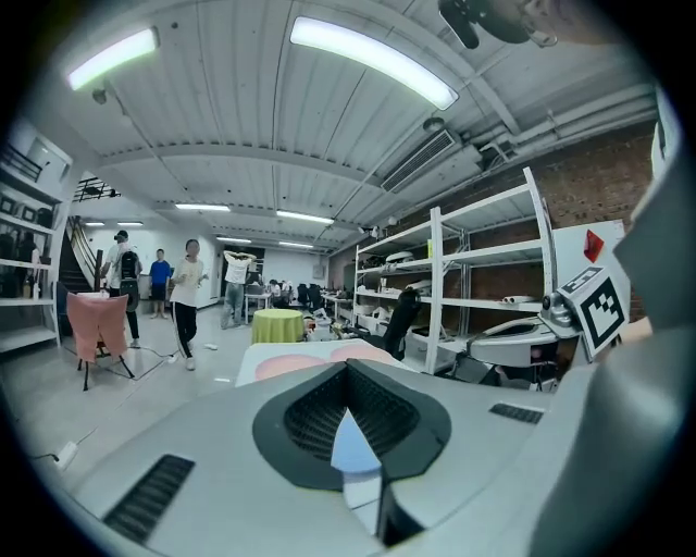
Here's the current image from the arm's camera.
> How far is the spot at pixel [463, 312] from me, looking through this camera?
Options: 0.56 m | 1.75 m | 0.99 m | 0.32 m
1.75 m
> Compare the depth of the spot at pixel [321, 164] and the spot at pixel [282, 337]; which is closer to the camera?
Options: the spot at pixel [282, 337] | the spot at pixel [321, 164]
the spot at pixel [282, 337]
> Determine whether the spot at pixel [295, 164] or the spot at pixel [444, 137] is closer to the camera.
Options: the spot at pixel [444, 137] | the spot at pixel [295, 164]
the spot at pixel [444, 137]
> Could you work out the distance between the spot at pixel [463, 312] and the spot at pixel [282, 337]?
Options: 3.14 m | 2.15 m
2.15 m
